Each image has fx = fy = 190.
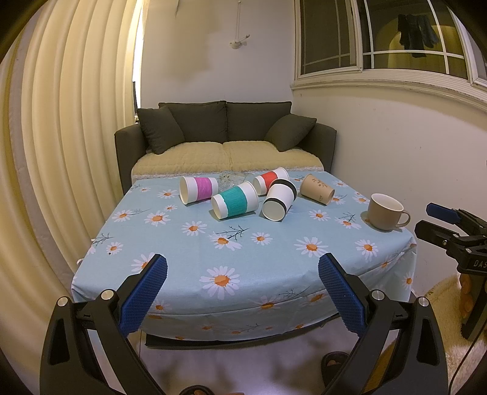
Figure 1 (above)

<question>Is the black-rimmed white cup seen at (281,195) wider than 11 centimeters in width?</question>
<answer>Nope</answer>
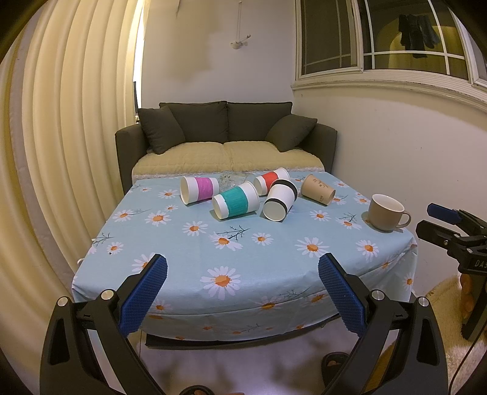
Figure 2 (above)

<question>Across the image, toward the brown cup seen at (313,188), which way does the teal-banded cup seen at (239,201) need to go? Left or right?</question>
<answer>Right</answer>
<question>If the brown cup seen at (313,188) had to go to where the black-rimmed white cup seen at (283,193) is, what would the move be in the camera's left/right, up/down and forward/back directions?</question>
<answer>10.4 centimeters to the left, 2.0 centimeters down, 7.7 centimeters back</answer>
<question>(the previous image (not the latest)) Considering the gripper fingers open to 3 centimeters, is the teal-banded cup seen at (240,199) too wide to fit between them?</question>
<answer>Yep</answer>
